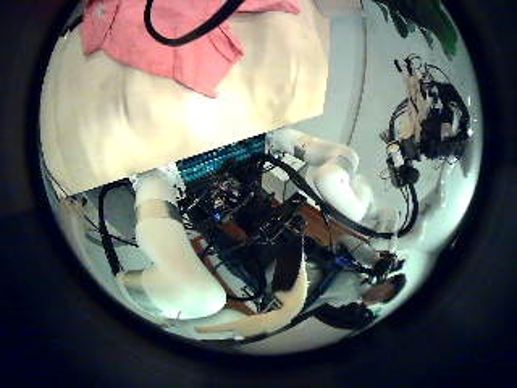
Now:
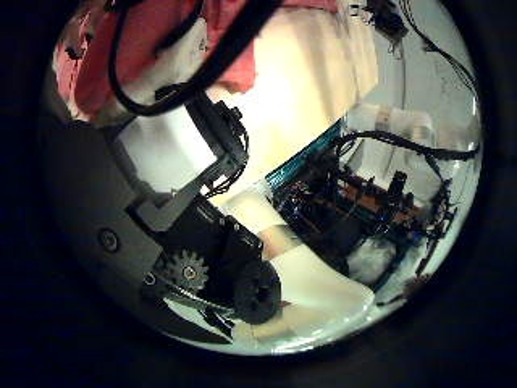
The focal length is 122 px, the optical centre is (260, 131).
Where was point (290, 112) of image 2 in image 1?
[196, 117]
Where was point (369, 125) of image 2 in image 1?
[289, 147]
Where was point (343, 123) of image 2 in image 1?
[267, 140]
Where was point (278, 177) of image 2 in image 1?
[191, 171]
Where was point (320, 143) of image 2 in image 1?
[241, 152]
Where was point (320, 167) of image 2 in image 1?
[234, 173]
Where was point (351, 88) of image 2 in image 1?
[277, 111]
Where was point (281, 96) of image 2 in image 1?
[191, 104]
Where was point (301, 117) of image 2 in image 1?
[208, 123]
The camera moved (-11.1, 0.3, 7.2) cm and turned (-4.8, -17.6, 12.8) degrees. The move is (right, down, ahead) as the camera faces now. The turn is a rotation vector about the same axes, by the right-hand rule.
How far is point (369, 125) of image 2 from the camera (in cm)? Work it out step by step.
Match in image 1: (289, 147)
Lens distortion: too large to triangulate
Estimated depth ≈ 30.9 cm
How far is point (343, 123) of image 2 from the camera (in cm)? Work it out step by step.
Match in image 1: (267, 140)
Lens distortion: too large to triangulate
Estimated depth ≈ 38.3 cm
